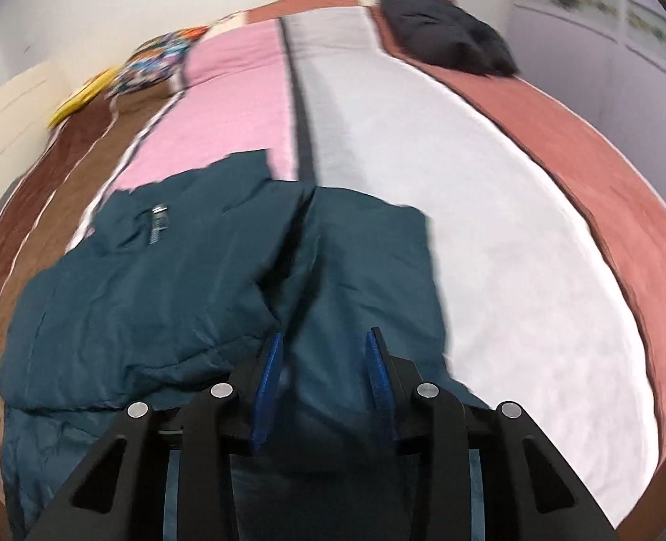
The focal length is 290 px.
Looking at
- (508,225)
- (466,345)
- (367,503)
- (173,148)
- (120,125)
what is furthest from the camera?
(120,125)

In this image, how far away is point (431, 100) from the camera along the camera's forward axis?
448mm

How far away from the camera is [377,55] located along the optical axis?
0.731 meters

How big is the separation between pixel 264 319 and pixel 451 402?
0.127m

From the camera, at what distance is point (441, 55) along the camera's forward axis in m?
0.569

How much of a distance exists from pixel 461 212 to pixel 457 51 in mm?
605

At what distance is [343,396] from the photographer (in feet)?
0.508

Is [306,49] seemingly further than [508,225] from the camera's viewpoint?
Yes

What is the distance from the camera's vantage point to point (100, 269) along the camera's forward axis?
249mm

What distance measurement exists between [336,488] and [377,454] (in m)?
0.032

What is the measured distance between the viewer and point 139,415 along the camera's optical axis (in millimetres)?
61

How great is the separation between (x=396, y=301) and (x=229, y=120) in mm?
484

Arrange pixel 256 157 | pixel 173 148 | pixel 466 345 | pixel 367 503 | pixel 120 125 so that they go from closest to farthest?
pixel 367 503
pixel 466 345
pixel 256 157
pixel 173 148
pixel 120 125

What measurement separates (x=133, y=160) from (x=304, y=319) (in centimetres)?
53.2

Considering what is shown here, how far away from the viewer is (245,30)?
744mm

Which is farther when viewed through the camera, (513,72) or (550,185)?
(513,72)

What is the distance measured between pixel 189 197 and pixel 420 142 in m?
0.303

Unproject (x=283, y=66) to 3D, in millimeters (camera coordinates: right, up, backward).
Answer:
(-150, 644, -726)

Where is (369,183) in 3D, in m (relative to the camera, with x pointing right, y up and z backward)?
(0.040, 0.096, -0.305)

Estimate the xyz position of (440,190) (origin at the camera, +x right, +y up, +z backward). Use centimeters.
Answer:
(11.8, 8.7, -28.9)

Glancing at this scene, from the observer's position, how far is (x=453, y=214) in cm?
26.7

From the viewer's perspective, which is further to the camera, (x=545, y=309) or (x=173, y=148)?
(x=173, y=148)

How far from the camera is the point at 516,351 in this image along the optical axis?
0.180m
